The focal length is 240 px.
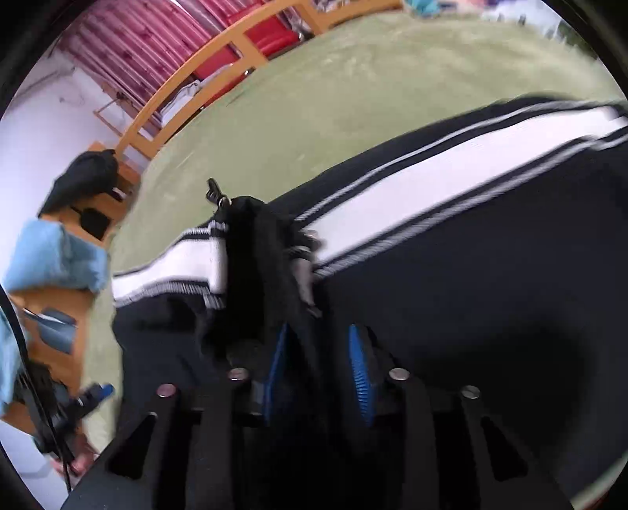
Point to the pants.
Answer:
(451, 243)

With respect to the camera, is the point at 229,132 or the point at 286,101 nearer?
the point at 286,101

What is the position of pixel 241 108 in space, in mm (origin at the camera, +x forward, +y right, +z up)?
(495, -194, 403)

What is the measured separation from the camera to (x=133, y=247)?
0.478 meters

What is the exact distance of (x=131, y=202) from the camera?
0.839 meters

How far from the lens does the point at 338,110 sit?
25.6cm

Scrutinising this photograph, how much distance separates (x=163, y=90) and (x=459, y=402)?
1.184m

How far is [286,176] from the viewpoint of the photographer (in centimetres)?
23.8

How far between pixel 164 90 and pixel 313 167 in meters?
0.984

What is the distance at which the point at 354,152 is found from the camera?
0.662ft

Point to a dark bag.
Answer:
[82, 179]

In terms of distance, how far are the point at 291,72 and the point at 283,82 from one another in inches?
2.38

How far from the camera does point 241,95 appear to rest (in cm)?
58.0

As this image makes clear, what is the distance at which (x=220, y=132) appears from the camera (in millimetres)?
476

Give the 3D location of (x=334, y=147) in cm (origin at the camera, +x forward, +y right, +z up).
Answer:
(22.0, 1.6, 12.0)

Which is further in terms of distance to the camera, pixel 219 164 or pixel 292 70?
pixel 292 70

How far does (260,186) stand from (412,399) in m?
0.249

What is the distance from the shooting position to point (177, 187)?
45.5cm

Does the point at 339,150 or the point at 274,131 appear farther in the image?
the point at 274,131

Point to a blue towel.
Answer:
(52, 255)
